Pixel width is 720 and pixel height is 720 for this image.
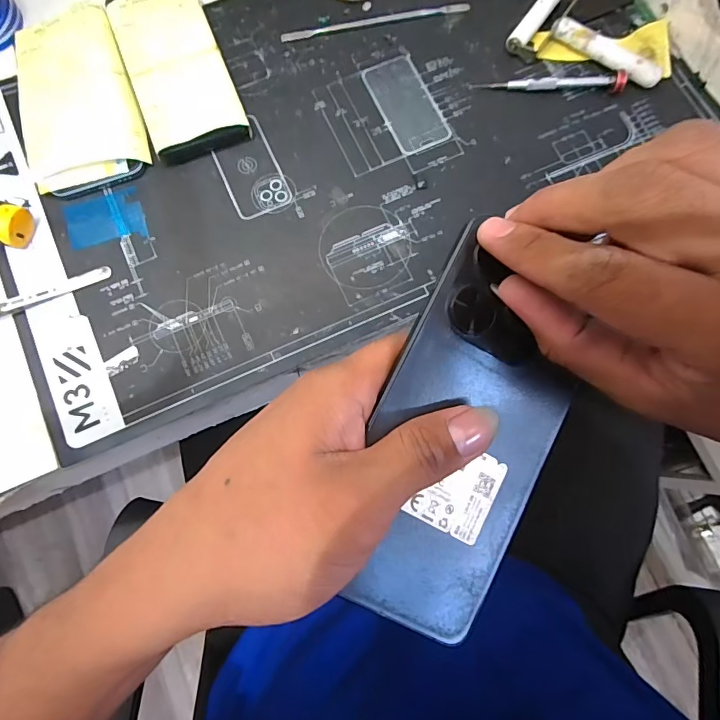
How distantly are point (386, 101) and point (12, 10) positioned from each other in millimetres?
338

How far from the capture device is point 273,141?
366mm

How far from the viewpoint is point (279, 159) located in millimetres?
363

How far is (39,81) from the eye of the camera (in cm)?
34.1

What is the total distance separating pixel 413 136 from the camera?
1.226 ft

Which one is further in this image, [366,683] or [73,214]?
[73,214]

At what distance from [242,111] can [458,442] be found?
327 mm

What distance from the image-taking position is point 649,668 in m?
1.053

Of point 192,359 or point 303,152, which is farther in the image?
point 303,152

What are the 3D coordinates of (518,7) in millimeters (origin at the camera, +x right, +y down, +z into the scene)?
(138, -312, 403)

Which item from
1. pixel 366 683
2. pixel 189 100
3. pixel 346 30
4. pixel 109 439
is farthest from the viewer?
pixel 346 30

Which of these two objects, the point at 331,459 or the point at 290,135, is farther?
the point at 290,135

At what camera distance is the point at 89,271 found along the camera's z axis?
33.1 centimetres

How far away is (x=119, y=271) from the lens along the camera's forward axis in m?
0.334

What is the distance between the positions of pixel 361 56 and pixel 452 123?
10.0 centimetres

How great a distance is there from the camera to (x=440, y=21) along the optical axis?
395 millimetres

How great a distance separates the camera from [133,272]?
33.6 cm

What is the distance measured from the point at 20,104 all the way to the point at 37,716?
1.390ft

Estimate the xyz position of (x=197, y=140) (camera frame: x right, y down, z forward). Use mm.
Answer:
(-134, -179, 348)

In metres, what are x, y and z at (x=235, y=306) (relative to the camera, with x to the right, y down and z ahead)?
(-0.099, -0.042, 0.339)

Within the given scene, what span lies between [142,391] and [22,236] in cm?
15.5

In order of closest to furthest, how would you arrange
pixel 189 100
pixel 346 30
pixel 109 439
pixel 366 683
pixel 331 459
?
pixel 331 459 → pixel 366 683 → pixel 109 439 → pixel 189 100 → pixel 346 30

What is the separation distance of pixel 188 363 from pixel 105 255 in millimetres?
113
